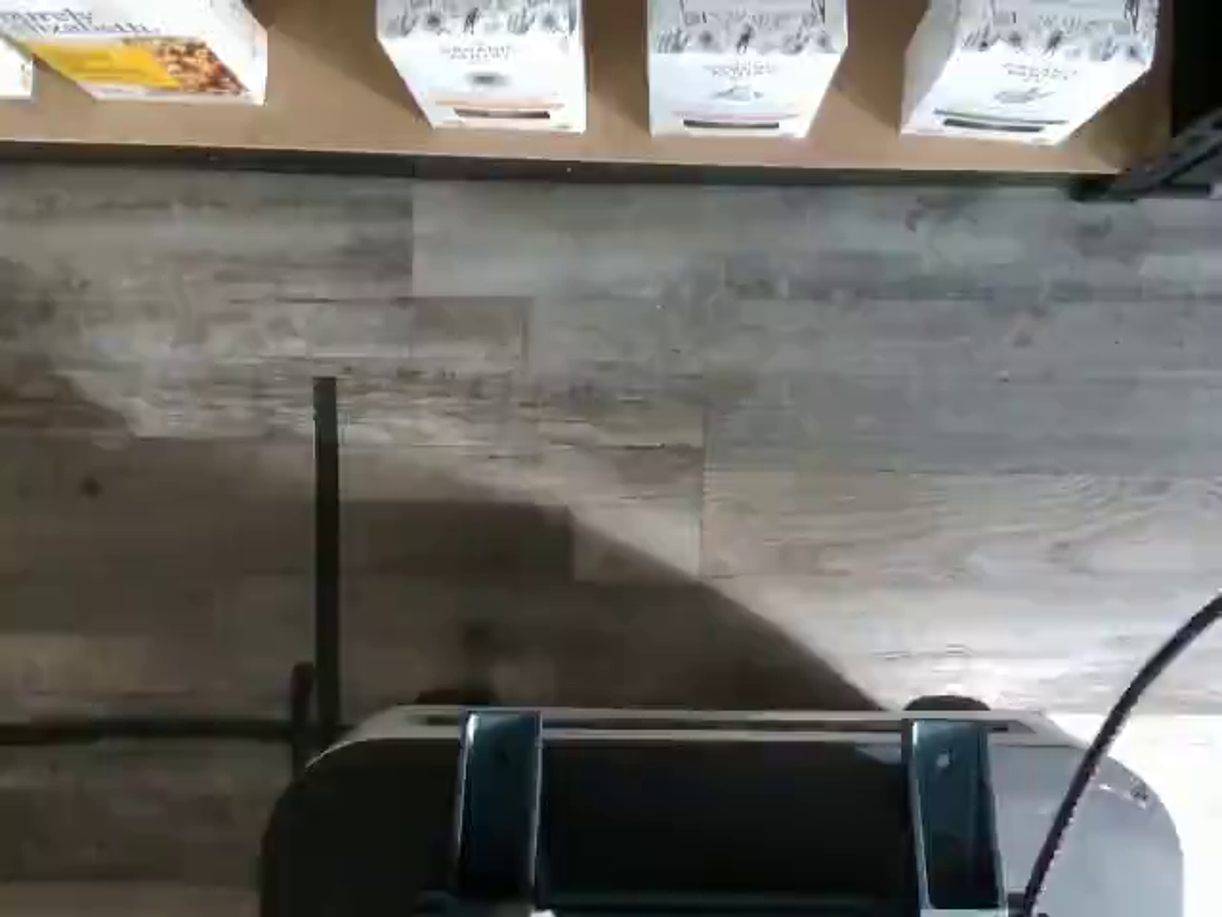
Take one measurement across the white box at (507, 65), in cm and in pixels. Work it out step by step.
True span ≈ 12.4 cm
Edge pixels: (396, 65), (585, 65)
Apparent span = 585 − 396 = 189 px
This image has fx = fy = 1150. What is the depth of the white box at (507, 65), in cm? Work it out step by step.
Depth = focal length × true span / apparent span = 1150 × 12.4 / 189 = 75.4 cm
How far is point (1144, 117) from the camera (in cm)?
88.2
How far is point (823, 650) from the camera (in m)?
0.955
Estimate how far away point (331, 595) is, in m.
0.969
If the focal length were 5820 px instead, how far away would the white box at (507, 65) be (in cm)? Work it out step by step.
Depth = focal length × true span / apparent span = 5820 × 12.4 / 189 = 381.8 cm
